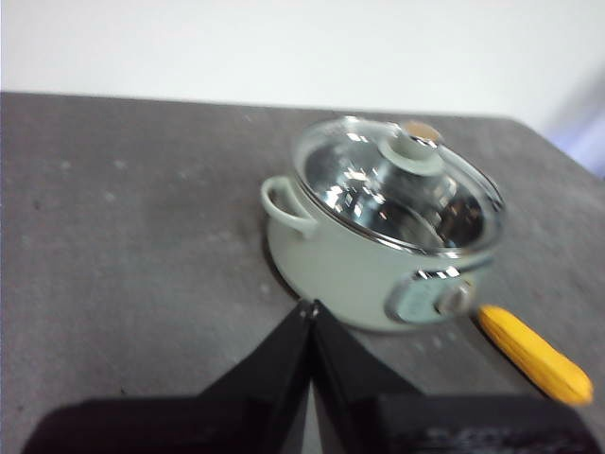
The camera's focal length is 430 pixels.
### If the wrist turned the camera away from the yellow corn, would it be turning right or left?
Left.

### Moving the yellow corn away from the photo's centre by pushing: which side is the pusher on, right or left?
Left.

